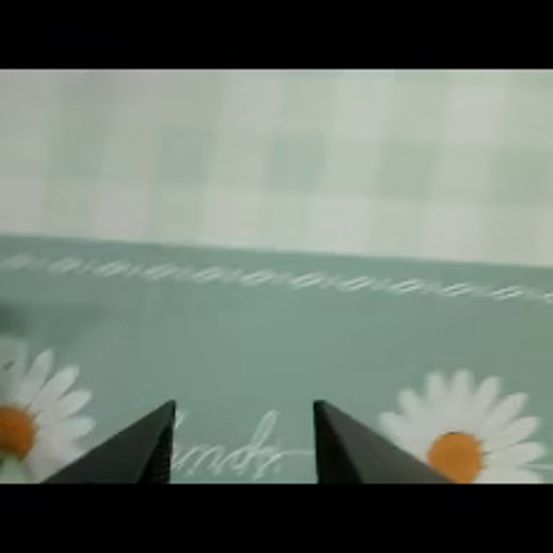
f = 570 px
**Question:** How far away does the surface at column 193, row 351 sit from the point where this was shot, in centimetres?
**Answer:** About 41.2 centimetres.

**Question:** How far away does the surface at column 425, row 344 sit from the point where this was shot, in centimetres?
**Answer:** About 40.7 centimetres.

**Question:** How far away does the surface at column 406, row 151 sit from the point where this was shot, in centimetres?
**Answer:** About 41.1 centimetres.

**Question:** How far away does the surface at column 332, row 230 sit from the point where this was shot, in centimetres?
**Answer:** About 41.2 centimetres.

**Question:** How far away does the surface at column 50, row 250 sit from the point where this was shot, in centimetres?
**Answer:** About 42.0 centimetres.

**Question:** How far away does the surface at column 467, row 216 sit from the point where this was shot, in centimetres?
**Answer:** About 40.7 centimetres.

